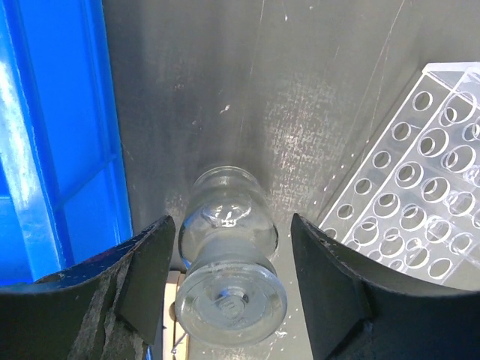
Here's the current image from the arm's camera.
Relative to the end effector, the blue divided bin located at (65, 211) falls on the left.
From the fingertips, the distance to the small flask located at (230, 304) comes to 0.05 metres.
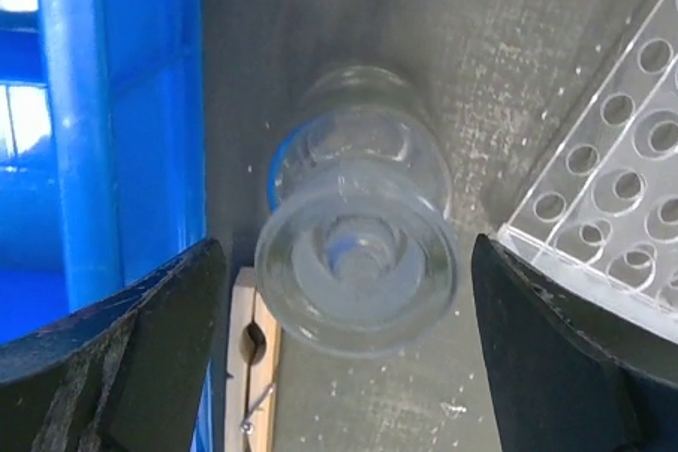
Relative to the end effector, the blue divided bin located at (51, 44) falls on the left.
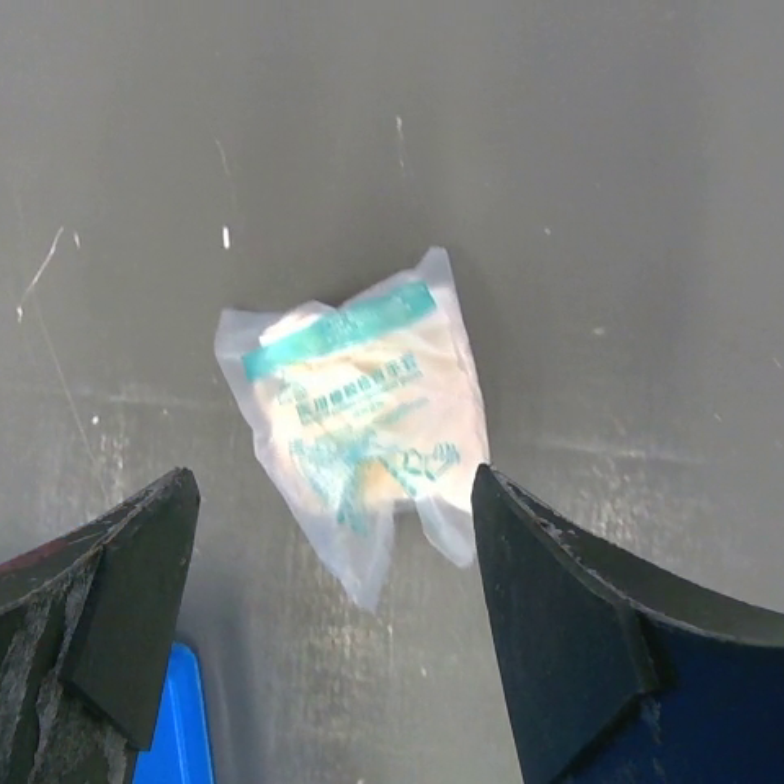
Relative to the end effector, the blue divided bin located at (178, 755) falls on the left.
